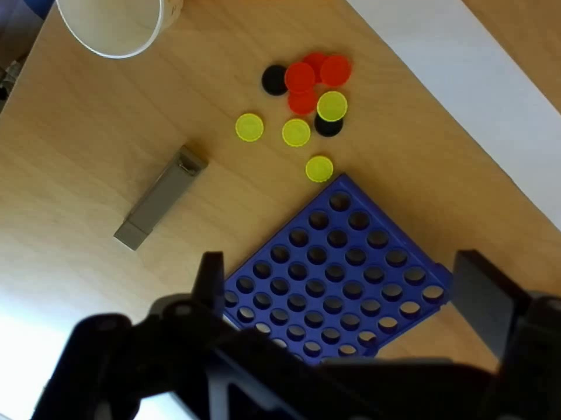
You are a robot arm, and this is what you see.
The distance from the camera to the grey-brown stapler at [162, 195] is 0.500 meters.
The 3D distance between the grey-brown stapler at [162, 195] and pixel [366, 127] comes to 0.247 meters.
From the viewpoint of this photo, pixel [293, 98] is 0.472 meters away.
